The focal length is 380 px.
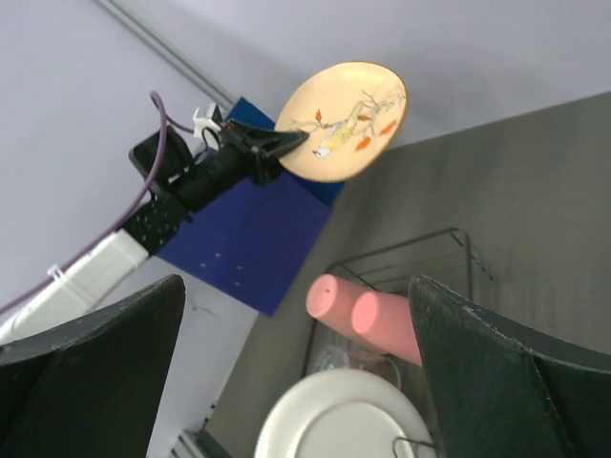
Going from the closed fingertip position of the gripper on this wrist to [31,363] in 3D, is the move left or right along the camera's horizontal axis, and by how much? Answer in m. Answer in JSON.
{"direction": "left", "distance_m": 0.045}

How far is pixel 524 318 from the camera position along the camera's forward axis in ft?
1.456

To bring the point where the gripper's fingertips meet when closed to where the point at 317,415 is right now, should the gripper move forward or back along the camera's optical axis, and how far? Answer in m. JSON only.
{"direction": "forward", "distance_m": 0.242}

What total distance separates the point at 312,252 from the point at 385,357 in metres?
0.354

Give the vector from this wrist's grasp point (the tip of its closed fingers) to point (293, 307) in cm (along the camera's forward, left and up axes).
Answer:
(64.1, 2.1, -13.9)

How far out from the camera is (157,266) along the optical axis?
2.750 feet

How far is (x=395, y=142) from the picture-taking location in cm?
82.1

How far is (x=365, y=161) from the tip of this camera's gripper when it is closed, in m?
0.368

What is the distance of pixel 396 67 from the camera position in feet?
2.122

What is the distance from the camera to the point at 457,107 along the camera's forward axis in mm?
667

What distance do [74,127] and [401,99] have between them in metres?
0.651

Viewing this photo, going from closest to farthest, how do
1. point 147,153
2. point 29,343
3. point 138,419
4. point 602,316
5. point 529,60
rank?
point 29,343
point 138,419
point 602,316
point 147,153
point 529,60

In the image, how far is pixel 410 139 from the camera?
79.6cm

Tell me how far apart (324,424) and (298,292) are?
1.396 feet

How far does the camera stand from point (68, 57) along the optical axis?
2.458ft

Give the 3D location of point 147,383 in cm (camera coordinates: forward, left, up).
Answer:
(11.3, 4.8, -4.6)

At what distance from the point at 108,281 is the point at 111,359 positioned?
0.413m

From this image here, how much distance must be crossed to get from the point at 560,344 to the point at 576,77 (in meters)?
0.609

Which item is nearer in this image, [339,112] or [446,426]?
[446,426]

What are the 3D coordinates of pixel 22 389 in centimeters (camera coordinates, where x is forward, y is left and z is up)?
(6.3, 4.8, -2.7)

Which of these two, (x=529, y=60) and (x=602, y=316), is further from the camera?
(x=529, y=60)

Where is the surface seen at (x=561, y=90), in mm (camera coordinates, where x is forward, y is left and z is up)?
(554, -384, 213)

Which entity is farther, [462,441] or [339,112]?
[339,112]

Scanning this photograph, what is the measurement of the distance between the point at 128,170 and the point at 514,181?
2.440ft

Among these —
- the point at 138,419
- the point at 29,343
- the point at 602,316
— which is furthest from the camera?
the point at 602,316

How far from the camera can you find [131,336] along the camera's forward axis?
10.2 centimetres

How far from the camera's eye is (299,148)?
0.559 metres
